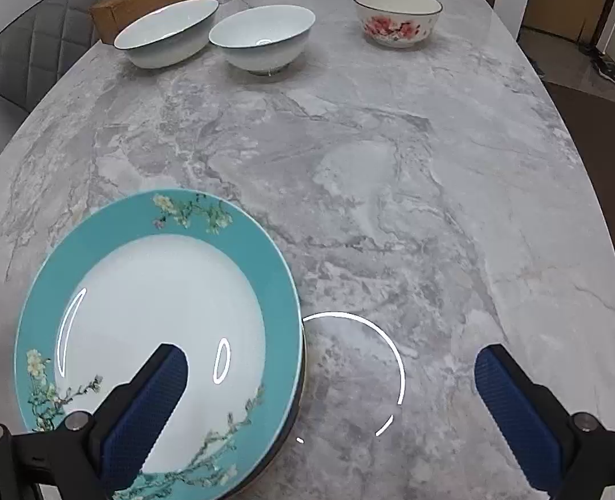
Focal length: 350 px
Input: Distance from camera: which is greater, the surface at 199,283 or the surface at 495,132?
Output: surface at 495,132
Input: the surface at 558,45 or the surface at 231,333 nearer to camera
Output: surface at 231,333
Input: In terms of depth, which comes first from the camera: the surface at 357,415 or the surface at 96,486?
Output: surface at 96,486
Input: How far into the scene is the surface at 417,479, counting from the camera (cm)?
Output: 16.5
